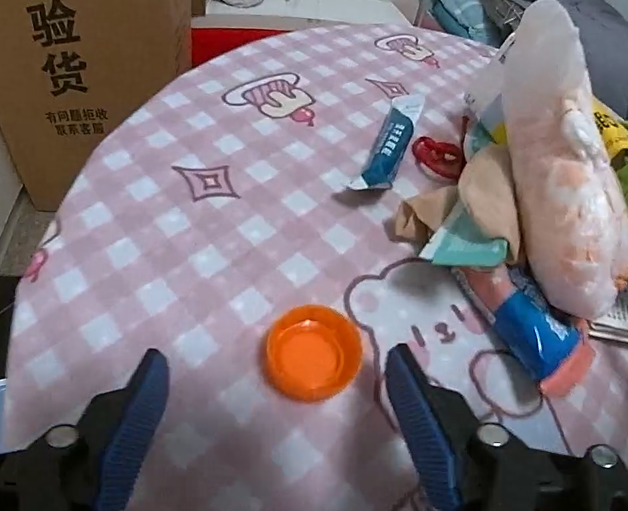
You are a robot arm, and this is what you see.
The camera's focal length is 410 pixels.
The camera is separated from the spot at (76, 36) by 586 millimeters.
Of the spot at (308, 231) and the spot at (493, 368), the one with the larger depth is the spot at (308, 231).
Looking at the spot at (590, 396) and the spot at (425, 387), the one further back is the spot at (590, 396).
The actual distance between the spot at (308, 231) and the spot at (76, 36) is close to 723 millimeters.
The estimated depth of the spot at (226, 319) from the camera is 135 millimeters.
Measured point to point, the spot at (516, 310) and the spot at (590, 396) are 62 millimeters apart.
The depth of the spot at (516, 310) is 137 millimeters.
